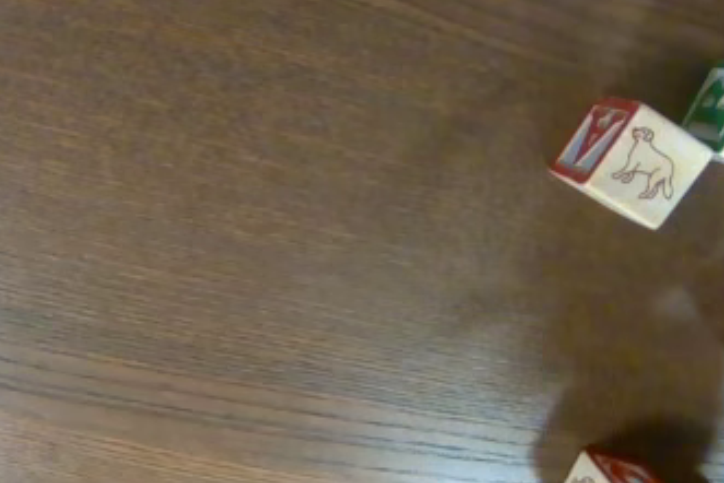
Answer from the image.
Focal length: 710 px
the butterfly block at <635, 160>_width (cm): 3.8
the butterfly block at <635, 160> depth (from camera) (cm): 21.9
